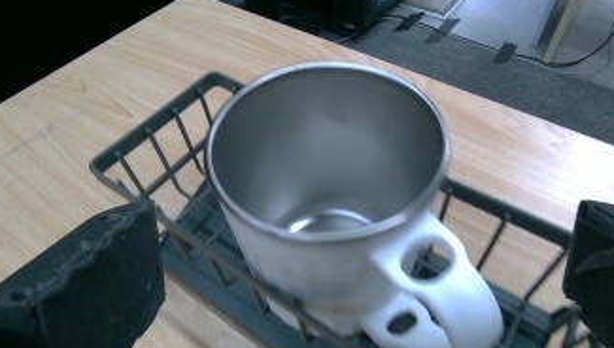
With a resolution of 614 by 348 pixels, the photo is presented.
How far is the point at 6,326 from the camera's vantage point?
0.06m

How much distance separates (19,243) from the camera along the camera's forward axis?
12.10 inches

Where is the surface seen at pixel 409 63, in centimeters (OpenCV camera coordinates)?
(37.1, -40.0, 148.1)

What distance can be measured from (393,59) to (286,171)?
1.41 meters

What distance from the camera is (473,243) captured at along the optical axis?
27.8 cm

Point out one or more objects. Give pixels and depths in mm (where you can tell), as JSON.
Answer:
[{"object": "black wire basket", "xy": [155, 139]}, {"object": "white two-hole handle", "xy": [429, 309]}, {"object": "steel mug", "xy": [329, 188], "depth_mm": 204}]

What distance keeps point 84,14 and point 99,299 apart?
120.1 centimetres

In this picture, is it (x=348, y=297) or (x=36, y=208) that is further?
(x=36, y=208)

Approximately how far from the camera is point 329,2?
136.6 cm

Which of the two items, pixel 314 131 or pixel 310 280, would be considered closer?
pixel 310 280

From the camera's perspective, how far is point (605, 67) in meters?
1.40

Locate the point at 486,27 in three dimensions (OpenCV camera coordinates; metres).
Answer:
(0.712, -0.580, 1.602)

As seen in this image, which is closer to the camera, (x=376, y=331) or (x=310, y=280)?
(x=310, y=280)

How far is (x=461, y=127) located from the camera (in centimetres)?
34.9

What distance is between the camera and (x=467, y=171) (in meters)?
0.32

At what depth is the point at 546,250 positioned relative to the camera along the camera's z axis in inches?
10.49

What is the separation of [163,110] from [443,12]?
5.627ft
